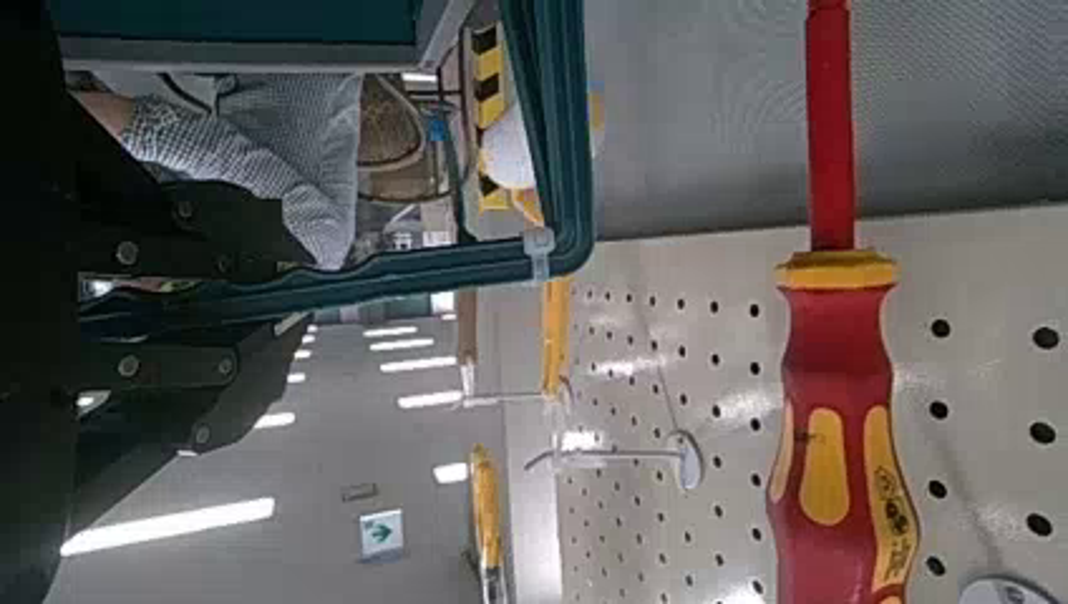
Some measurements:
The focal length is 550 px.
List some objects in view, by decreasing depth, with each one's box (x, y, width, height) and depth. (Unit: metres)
green exit sign: [360, 508, 43, 53], 3.272 m
metal pegboard hook: [524, 430, 181, 61], 0.333 m
white pegboard: [557, 206, 511, 398], 0.321 m
red yellow screwdriver: [768, 0, 151, 604], 0.121 m

